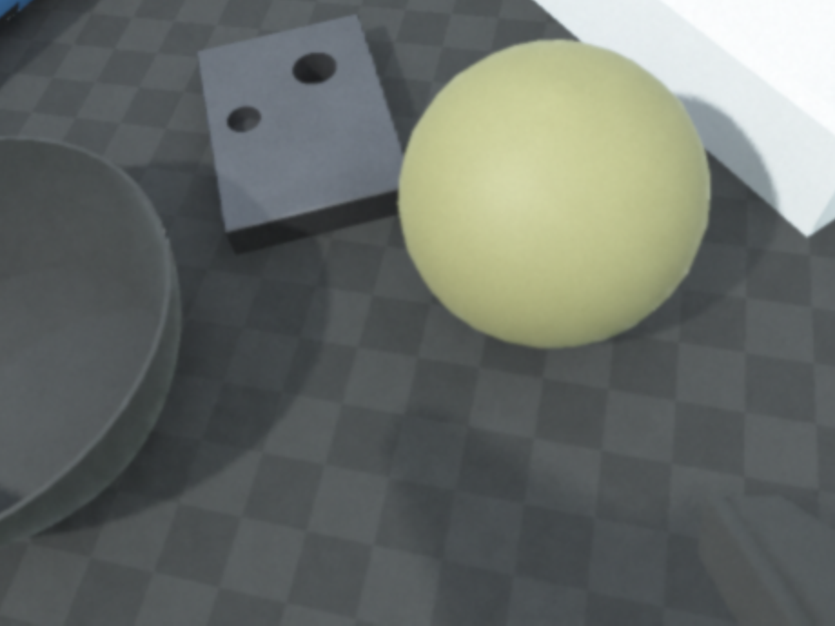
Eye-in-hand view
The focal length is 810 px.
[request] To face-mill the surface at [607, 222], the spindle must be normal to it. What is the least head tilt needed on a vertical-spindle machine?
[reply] 50°
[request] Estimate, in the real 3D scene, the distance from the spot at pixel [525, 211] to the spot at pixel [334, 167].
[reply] 0.082 m
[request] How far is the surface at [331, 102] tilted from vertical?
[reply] 90°
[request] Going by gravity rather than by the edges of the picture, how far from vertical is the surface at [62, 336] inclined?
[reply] 90°
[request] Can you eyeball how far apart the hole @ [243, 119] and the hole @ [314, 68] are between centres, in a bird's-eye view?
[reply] 0.027 m
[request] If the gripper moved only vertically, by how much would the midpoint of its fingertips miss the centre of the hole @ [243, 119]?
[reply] 0.139 m
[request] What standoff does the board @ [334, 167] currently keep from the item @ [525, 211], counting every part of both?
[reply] 0.012 m
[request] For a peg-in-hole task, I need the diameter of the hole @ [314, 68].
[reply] 0.013 m
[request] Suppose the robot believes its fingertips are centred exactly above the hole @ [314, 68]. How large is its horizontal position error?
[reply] 0.153 m
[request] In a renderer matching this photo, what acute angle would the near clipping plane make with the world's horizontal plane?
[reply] 29°
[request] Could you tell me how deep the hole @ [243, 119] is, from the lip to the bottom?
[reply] 0.005 m
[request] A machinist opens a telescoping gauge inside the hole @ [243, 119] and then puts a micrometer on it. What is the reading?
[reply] 0.010 m
